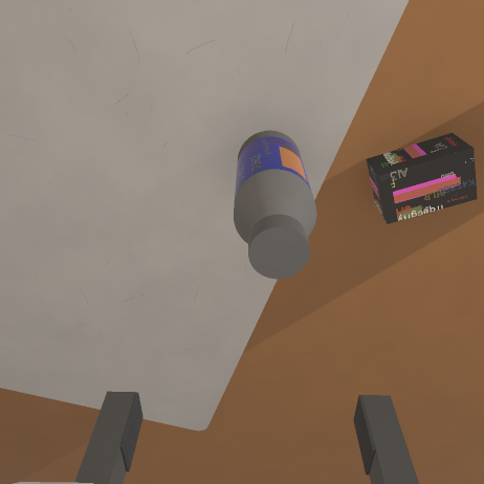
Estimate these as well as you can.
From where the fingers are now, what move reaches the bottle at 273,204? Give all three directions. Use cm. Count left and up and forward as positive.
[-1.2, 0.8, 11.5]
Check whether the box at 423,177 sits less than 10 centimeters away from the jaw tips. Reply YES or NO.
NO
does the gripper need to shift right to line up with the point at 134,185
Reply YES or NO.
NO
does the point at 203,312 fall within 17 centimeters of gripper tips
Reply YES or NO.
NO
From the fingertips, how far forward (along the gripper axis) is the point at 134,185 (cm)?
22.1
